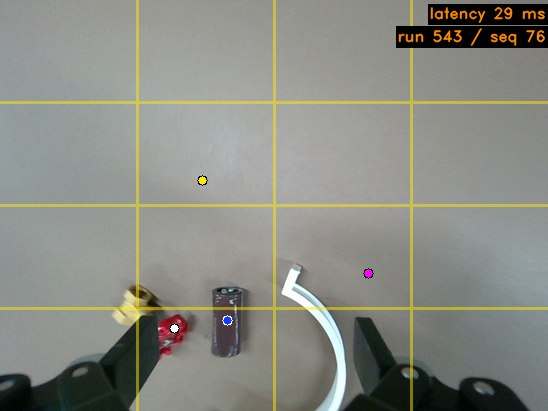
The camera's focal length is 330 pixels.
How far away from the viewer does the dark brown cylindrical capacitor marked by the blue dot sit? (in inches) Maybe 12.1 inches.
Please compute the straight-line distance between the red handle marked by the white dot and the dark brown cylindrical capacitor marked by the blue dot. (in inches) Roughly 2.1 inches in a straight line.
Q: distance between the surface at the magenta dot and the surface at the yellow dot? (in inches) I'd say 7.2 inches.
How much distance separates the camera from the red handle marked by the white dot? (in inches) I'd estimate 12.4 inches.
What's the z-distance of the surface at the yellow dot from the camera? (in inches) It's about 13.1 inches away.
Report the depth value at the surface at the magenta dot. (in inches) Roughly 12.1 inches.
